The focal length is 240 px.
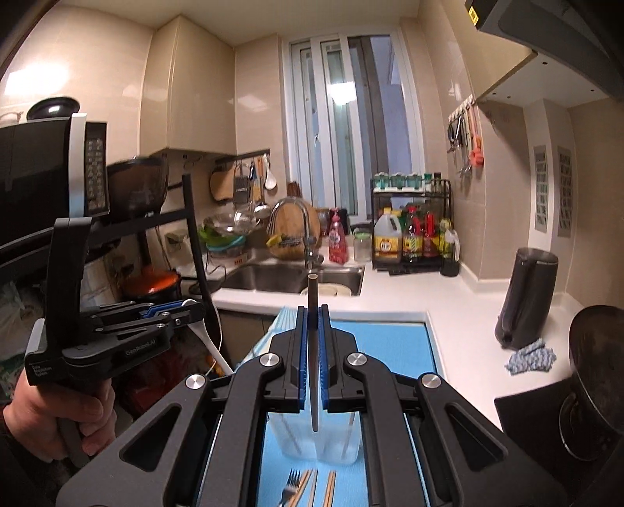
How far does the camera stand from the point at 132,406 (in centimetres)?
51.2

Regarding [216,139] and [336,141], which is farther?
[336,141]

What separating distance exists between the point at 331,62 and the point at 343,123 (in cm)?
44.7

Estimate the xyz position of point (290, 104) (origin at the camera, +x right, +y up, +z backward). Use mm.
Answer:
(-129, 909, -1239)

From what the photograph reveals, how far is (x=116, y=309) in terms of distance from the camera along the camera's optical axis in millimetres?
167

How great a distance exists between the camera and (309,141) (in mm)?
1328

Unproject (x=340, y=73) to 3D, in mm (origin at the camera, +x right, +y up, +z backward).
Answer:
(174, 1095, -1131)

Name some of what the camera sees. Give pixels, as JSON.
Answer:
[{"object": "chopstick", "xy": [312, 296]}, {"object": "fork", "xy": [289, 487]}, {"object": "spoon", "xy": [206, 337]}, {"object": "clear holder", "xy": [335, 440]}]

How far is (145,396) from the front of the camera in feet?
1.899

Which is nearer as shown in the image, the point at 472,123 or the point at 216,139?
the point at 472,123

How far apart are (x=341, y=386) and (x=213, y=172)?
5.102 ft

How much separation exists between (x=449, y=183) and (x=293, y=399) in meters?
1.180

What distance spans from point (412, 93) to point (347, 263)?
3.428 ft

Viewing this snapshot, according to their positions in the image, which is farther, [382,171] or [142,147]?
[382,171]

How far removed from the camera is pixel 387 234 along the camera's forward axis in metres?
1.058

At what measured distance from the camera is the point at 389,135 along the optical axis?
1.172m

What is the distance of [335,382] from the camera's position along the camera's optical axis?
0.069 meters

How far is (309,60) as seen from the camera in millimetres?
1161
